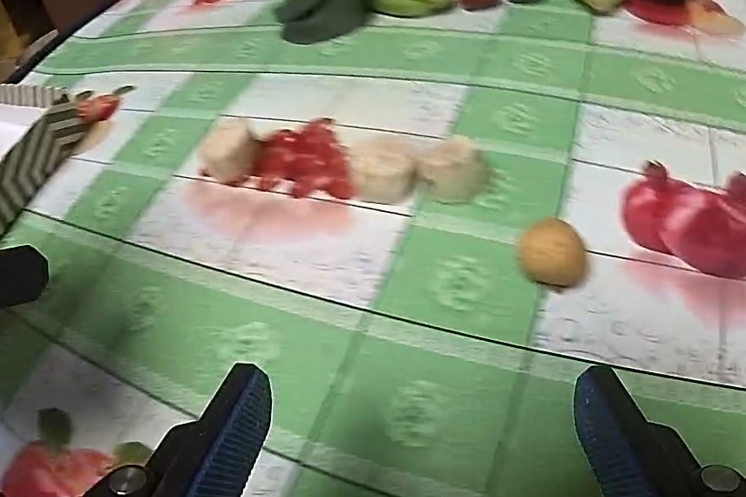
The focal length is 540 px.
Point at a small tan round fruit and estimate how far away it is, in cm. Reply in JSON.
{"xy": [552, 255], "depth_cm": 17.6}
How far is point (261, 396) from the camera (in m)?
0.109
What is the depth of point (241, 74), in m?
0.321
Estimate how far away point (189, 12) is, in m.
0.416
